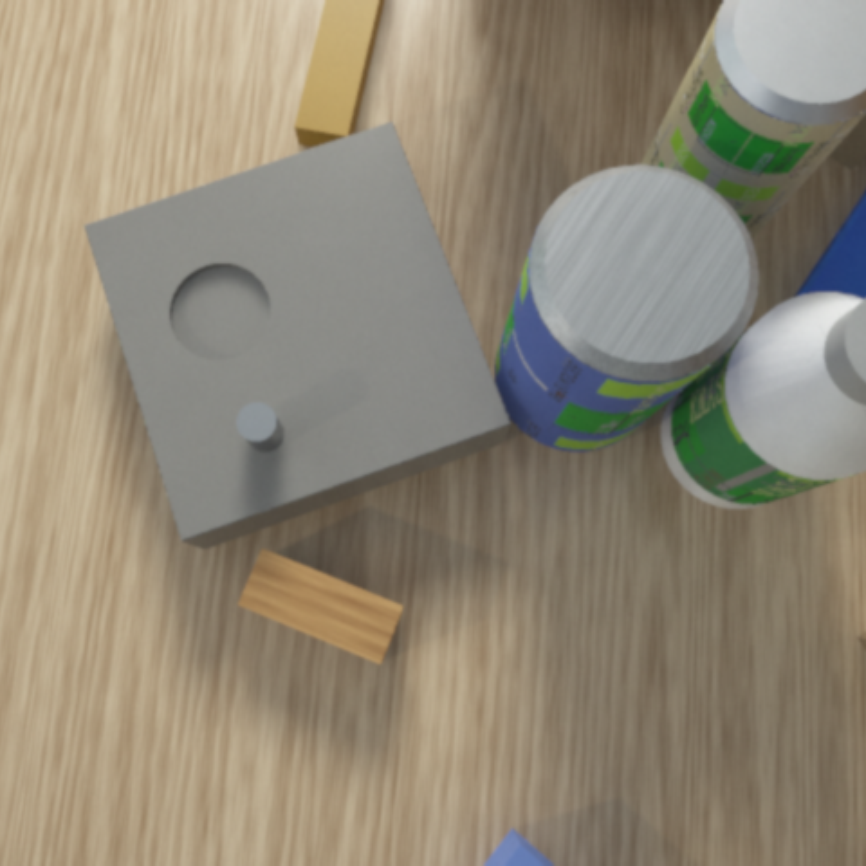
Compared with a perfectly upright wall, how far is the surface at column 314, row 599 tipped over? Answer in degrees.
90
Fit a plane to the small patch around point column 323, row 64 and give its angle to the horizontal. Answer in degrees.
0
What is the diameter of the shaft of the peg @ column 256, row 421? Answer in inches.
0.5
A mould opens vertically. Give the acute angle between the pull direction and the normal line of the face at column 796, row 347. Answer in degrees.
59
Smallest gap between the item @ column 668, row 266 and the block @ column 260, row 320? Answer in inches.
0.2
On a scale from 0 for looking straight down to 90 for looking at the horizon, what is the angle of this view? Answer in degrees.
11
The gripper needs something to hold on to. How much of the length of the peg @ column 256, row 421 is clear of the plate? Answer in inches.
0.8
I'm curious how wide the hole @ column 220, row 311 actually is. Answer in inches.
1.5
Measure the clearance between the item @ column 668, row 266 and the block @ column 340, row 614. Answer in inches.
3.3
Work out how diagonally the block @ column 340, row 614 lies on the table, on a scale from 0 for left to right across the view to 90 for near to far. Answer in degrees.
21
